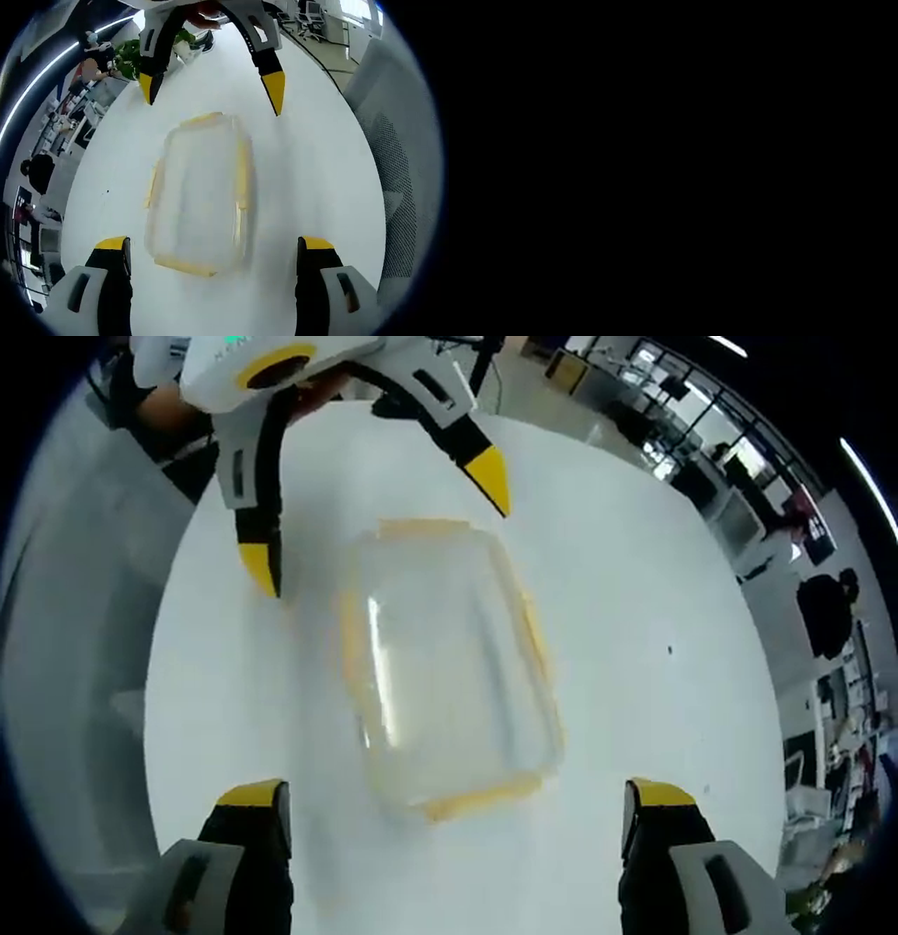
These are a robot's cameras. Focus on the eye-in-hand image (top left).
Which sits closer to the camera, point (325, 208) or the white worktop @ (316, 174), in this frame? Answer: point (325, 208)
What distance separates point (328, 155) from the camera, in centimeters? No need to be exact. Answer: 17 cm
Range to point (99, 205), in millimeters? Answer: 330 mm
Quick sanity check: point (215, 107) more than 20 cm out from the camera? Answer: yes
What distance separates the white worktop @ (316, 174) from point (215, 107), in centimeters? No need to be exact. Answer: 24 cm
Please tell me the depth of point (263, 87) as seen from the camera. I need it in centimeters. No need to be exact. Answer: 28 cm
